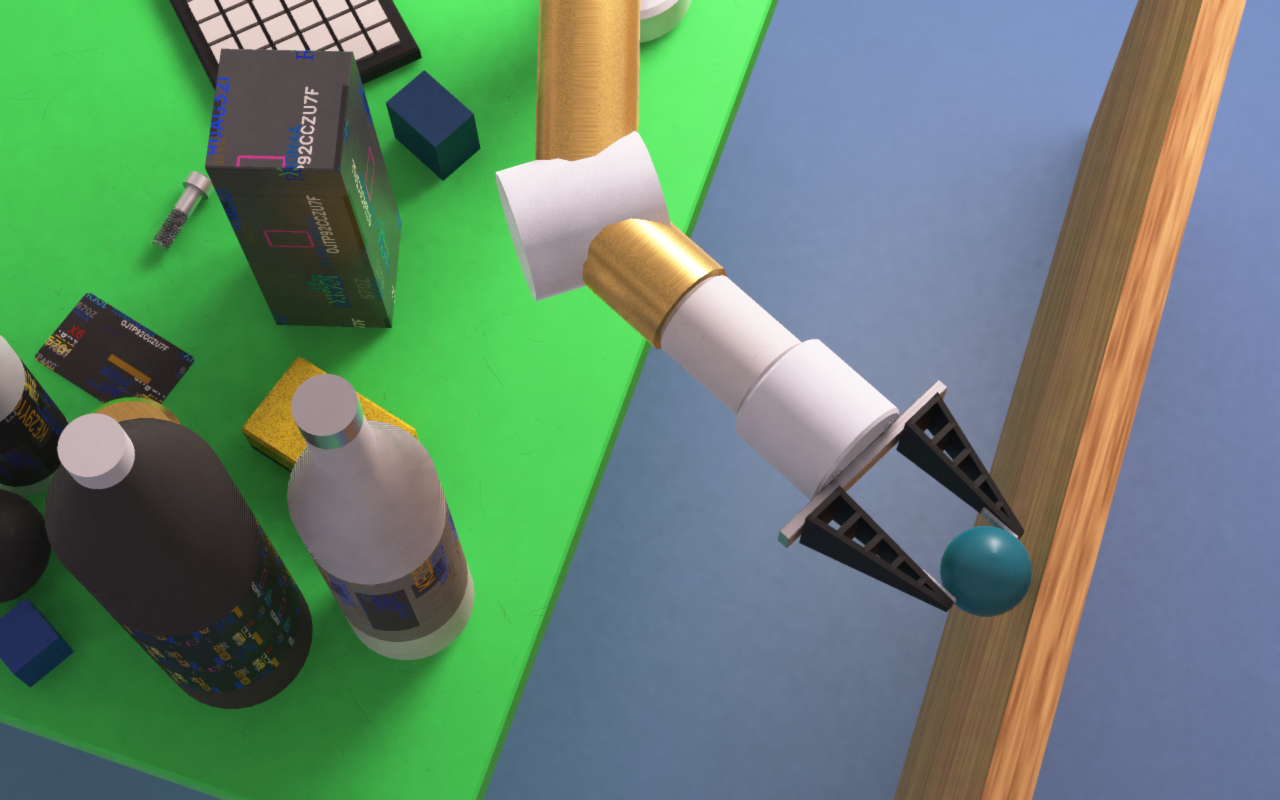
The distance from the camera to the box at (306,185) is 107.3 cm.
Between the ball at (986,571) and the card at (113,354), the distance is 61.5 cm.
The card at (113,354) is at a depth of 124.0 cm.
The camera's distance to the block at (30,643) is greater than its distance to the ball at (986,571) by 27.7 cm.
